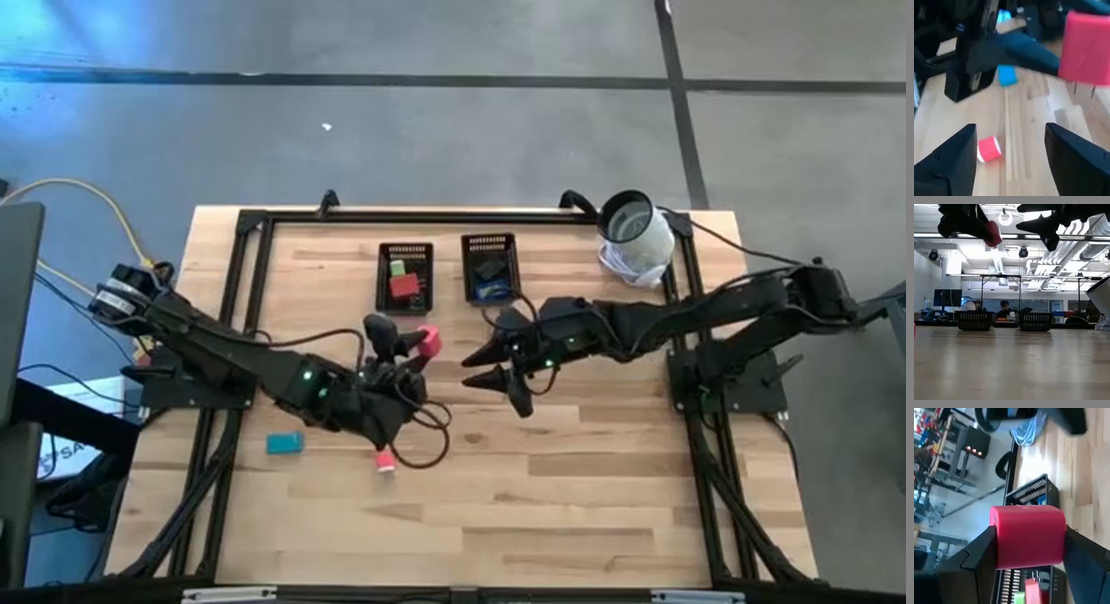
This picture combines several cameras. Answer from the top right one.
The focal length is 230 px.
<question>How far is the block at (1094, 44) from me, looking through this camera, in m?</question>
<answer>About 0.124 meters.</answer>
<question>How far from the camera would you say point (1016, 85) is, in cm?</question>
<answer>About 47.9 centimeters.</answer>
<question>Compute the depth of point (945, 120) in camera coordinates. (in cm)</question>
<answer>About 47.4 centimeters.</answer>
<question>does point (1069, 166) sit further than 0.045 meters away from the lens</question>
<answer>Yep.</answer>
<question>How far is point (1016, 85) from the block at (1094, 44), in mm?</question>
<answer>About 357 millimeters.</answer>
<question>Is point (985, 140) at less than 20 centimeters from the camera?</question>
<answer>Nope.</answer>
